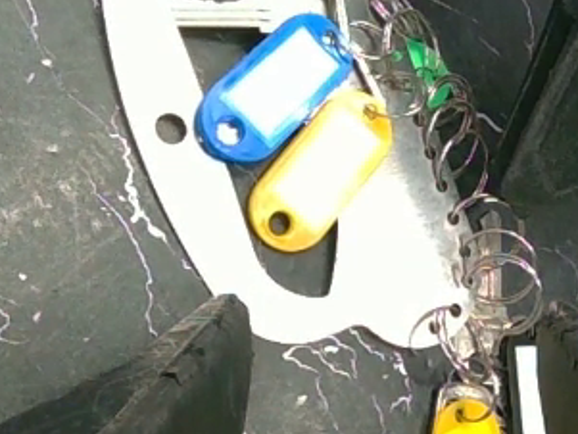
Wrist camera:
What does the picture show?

A flat metal plate with a row of rings and colourful key tags lies on a dark, white-veined surface, with dark gripper fingers at the edges.

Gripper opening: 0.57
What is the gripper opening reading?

0.57

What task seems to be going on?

Probably handling tagged keys

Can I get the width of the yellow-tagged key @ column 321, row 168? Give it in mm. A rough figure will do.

about 22 millimeters

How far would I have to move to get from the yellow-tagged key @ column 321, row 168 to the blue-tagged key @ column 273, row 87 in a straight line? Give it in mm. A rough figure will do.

about 24 millimeters

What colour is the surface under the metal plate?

Dark grey with white veins

